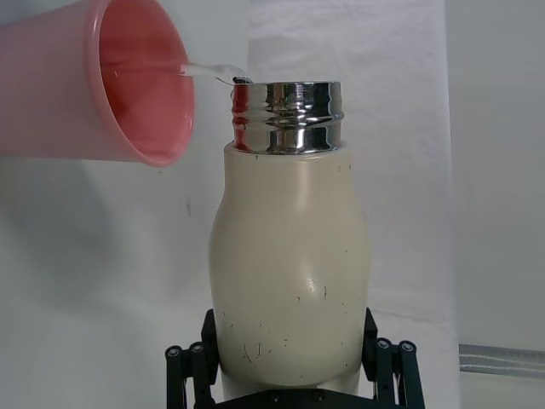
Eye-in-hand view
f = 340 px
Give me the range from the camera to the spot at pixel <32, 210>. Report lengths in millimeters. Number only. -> 167
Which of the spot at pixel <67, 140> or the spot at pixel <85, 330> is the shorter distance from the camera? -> spot at pixel <67, 140>
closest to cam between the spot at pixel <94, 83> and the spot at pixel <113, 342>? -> spot at pixel <94, 83>
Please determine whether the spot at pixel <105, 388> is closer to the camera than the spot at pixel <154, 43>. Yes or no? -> No
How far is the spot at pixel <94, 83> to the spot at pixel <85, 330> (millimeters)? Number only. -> 157
